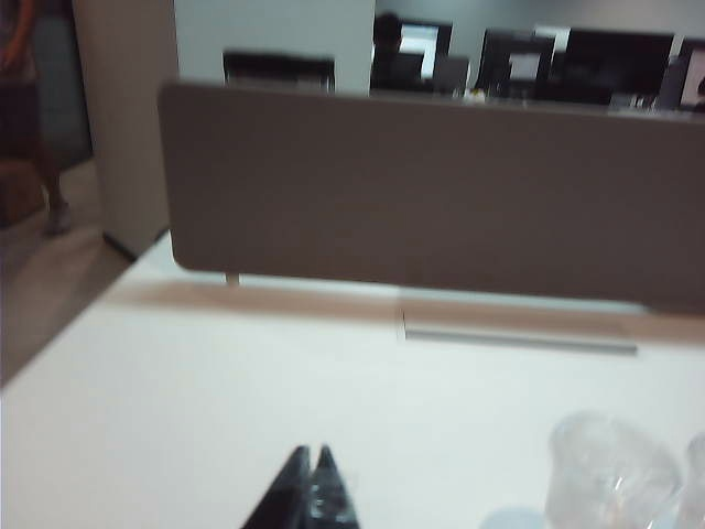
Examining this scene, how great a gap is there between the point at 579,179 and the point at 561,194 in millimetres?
37

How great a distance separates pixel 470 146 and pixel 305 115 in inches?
10.58

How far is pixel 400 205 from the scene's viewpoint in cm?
85.1

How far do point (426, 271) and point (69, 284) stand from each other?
2.296 metres

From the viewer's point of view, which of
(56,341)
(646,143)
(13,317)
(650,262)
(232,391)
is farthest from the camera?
(13,317)

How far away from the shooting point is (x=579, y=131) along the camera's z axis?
0.788m

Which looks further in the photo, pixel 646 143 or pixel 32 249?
pixel 32 249

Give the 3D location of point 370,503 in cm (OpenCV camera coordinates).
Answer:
(0.9, 24.2, 51.2)

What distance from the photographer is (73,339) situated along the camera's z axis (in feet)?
2.436

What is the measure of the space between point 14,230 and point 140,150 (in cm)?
144.7

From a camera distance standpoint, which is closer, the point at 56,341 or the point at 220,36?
the point at 56,341

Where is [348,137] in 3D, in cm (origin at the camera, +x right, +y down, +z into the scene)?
(-2.1, -20.7, 80.7)

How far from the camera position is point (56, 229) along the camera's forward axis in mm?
3167

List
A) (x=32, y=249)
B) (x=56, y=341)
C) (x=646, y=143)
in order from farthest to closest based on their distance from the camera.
(x=32, y=249) > (x=646, y=143) > (x=56, y=341)

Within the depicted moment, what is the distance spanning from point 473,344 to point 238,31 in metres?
1.752

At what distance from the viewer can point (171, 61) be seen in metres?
1.895

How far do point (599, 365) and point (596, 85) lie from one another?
326.5cm

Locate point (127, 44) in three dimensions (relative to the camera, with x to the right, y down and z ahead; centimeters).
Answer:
(-98.1, -92.5, 210.2)

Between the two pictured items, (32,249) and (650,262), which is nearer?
(650,262)

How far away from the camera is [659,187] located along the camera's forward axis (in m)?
0.819

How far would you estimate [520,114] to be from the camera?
30.73 inches

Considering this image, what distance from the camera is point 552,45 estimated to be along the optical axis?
3.623 metres

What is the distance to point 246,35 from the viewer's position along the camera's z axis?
2.043 meters
